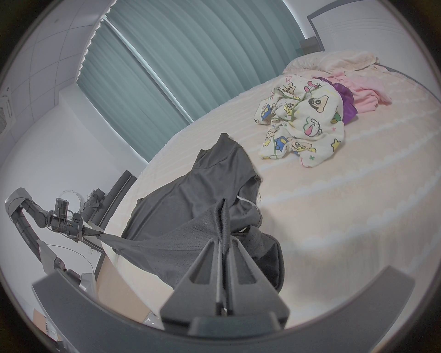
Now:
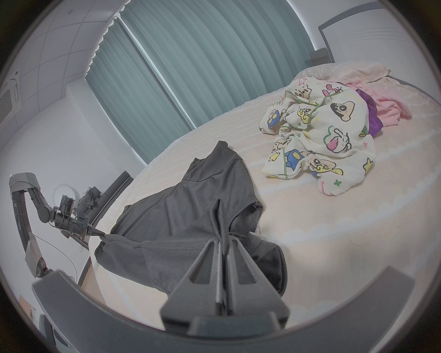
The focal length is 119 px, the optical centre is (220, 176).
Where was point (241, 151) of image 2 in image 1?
[241, 140]
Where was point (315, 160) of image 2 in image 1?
[296, 143]
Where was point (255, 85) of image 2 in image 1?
[248, 76]
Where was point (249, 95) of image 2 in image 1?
[243, 86]
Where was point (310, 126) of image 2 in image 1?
[293, 118]
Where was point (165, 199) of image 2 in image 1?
[179, 186]
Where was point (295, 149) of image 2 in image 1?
[282, 135]
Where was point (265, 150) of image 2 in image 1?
[260, 138]
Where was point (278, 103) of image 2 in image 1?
[269, 98]
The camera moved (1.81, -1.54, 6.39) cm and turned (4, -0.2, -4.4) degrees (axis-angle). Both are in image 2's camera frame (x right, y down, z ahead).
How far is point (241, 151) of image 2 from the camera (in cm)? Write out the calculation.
In image 1: (241, 140)
Lens distortion: small
With the camera's turn undone = (241, 140) rotated by (-4, 0.2, 4.4) degrees = (243, 151)
Shift in x = 243 - 241 = 2 px, too small to triangulate
Depth ~ 30.9 cm
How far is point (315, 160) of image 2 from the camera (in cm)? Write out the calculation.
In image 1: (296, 143)
Lens distortion: too large to triangulate
Depth ~ 13.0 cm
